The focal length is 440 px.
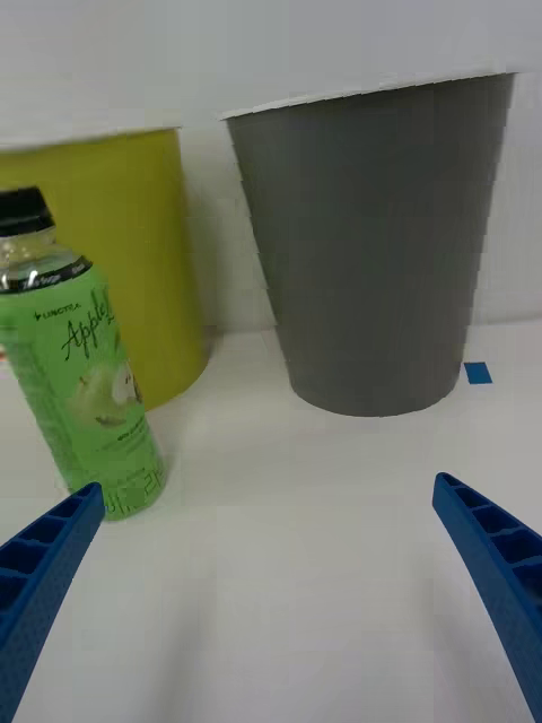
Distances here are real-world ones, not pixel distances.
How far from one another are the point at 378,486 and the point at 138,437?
0.16 metres

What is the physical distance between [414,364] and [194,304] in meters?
0.22

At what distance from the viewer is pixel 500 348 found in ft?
1.40

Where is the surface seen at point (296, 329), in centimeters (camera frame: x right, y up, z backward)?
(2.1, 2.6, -34.9)

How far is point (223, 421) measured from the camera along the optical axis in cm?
37.9

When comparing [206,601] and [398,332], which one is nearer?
[206,601]

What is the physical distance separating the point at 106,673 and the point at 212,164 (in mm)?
414

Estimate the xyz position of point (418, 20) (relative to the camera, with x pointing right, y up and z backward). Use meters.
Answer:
(0.122, 0.279, -0.358)

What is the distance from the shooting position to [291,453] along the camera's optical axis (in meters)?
0.33

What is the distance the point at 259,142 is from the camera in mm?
277

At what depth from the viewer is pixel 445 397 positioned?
0.37m

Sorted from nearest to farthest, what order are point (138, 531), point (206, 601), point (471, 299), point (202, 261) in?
point (206, 601), point (138, 531), point (471, 299), point (202, 261)

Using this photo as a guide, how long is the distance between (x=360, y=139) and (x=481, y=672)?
0.27 meters

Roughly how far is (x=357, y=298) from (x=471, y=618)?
0.644ft

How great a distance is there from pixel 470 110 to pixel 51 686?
369 millimetres

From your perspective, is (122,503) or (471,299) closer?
(122,503)

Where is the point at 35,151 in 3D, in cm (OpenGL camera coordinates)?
(-14.8, 13.3, -27.8)

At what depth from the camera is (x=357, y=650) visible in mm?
204

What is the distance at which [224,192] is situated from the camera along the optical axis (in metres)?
0.45

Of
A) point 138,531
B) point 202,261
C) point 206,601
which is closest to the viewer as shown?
point 206,601

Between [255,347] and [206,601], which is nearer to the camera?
[206,601]

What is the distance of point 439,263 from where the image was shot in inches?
11.68

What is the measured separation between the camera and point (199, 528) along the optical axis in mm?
279
